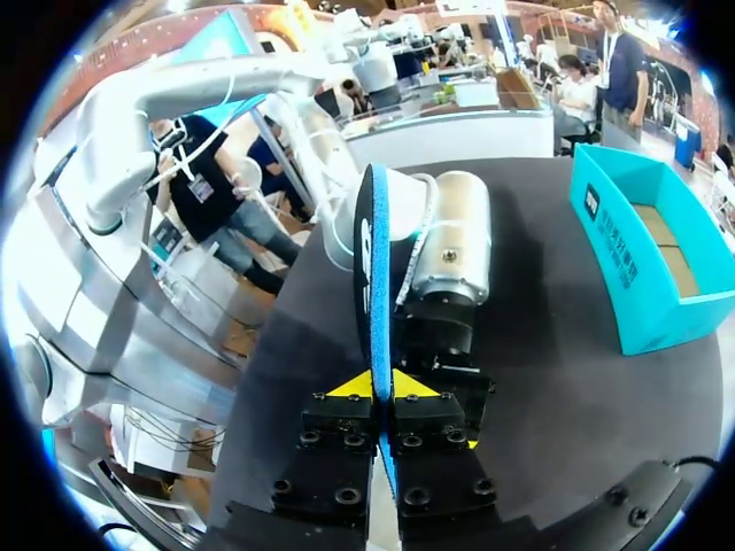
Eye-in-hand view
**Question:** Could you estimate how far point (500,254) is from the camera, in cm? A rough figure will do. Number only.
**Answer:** 38

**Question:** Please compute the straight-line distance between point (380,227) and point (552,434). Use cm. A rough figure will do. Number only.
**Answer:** 31

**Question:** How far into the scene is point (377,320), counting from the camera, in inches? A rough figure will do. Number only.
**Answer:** 3

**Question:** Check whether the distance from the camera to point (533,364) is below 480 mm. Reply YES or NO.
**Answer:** YES.

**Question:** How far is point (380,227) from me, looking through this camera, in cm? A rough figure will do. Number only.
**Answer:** 9

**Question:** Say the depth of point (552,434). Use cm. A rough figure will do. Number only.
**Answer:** 19

